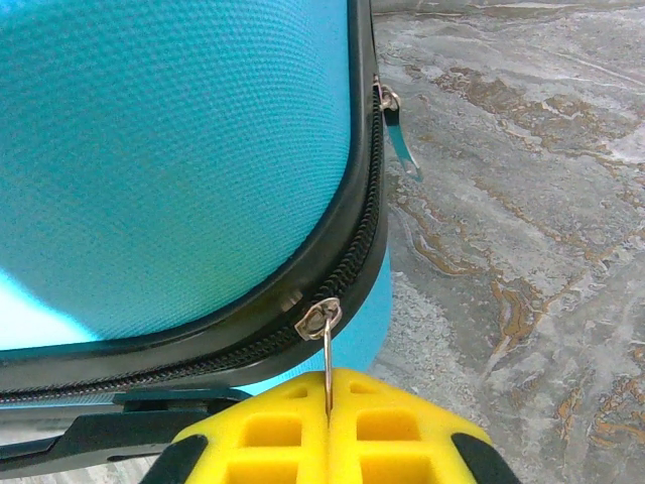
lens-to-luggage located at (171,151) distance (cm) ... 6.2
the spot at (608,92) ↔ the luggage located at (171,151) distance (cm) ... 26.8
the spot at (419,283) depth value (cm) ... 20.1
the spot at (619,194)-to-spot at (416,83) depth gap (cm) ... 8.2
